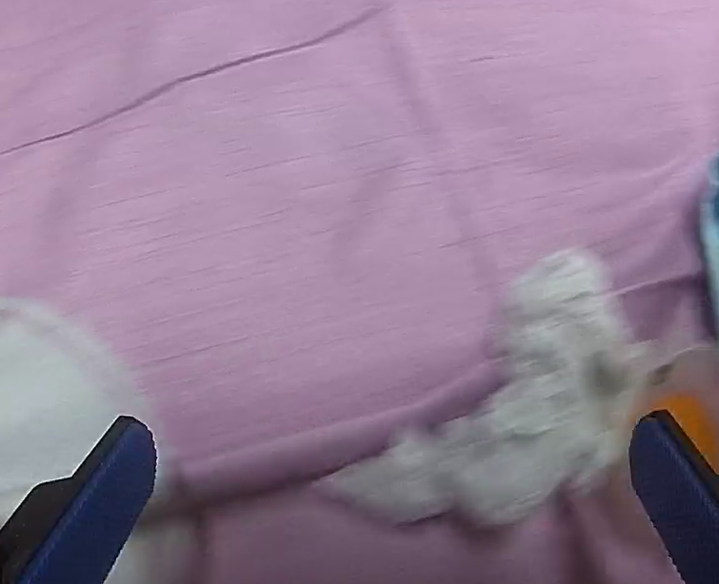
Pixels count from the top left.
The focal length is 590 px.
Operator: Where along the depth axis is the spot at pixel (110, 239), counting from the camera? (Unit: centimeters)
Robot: 17
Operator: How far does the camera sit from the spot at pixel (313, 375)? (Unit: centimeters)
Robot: 17
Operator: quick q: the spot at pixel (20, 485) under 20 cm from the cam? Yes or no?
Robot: Yes.
